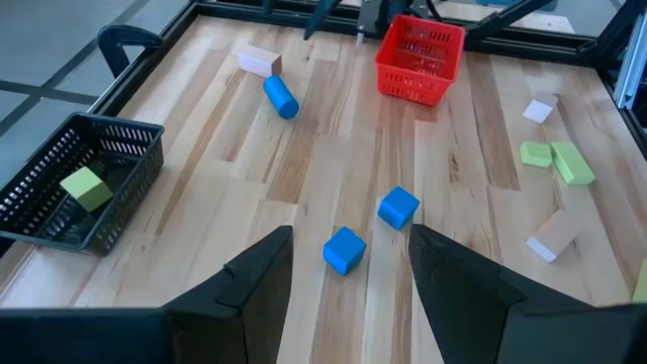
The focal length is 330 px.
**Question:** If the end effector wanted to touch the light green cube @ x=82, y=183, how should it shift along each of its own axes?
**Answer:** 27.0 cm to the left, then 6.1 cm down, then 22.7 cm forward.

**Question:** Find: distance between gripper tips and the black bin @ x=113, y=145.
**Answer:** 39.9 cm.

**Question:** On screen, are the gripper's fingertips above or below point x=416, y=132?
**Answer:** Below.

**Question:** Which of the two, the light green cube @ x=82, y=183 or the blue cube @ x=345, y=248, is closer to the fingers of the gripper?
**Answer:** The blue cube.

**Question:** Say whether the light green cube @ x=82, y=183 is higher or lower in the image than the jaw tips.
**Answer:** Higher.

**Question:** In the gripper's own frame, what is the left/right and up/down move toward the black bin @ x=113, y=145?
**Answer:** 27.0 cm to the left, then 3.4 cm down.

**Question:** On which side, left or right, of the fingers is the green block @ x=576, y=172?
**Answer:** Right.

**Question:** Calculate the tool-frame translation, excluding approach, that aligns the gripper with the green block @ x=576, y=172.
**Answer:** 30.4 cm to the right, then 6.9 cm down.

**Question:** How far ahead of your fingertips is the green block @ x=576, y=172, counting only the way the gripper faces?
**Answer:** 29.3 cm.

